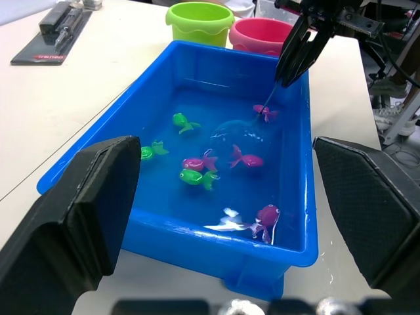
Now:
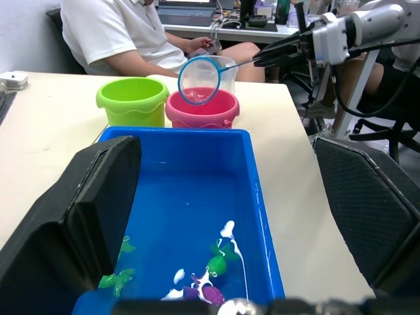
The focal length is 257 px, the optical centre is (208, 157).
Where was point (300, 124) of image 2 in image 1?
[364, 78]
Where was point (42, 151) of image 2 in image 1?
[110, 62]
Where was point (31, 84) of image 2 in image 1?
[104, 7]
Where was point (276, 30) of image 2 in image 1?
out of view
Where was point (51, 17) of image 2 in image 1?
out of view
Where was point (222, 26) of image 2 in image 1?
out of view
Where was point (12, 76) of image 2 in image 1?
out of view
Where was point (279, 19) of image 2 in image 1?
out of view
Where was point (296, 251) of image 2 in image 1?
hidden
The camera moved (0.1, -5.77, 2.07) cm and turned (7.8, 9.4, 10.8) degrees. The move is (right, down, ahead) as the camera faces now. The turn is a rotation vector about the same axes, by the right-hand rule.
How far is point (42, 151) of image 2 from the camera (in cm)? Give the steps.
In image 1: (110, 62)
Lens distortion: small
Corrected for the turn = (110, 62) rotated by (-7.8, -9.4, -10.8) degrees = (49, 118)
Shift in y = 118 - 151 = -33 px
Pixels from centre = 118 - 157 = -39 px
Depth = (focal length × move down - pixels from centre × move ahead) / shift = (257 × (-5.77) - (-39) × 2.07) / (-33) = (-1482.89 - (-80.73)) / (-33) = -1402.16 / (-33) = 42.5 cm
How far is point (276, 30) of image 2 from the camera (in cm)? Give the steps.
In image 1: out of view, so can't triangulate
Depth by eye ≈ 111.5 cm
